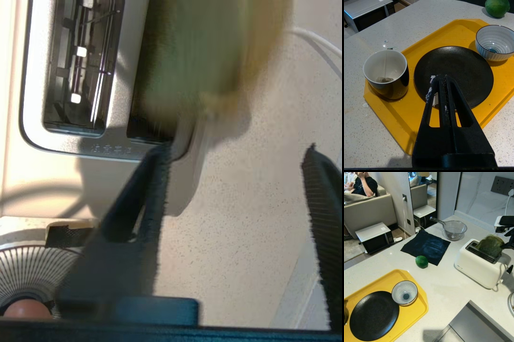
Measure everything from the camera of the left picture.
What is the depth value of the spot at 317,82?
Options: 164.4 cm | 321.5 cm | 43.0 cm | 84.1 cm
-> 43.0 cm
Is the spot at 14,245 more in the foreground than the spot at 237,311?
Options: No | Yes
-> Yes
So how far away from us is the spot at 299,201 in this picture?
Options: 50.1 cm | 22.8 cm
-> 50.1 cm
